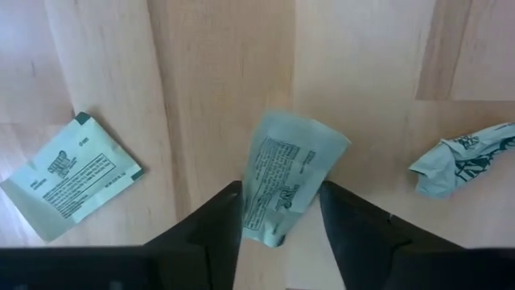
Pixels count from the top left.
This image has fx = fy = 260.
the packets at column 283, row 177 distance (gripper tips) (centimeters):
0.9
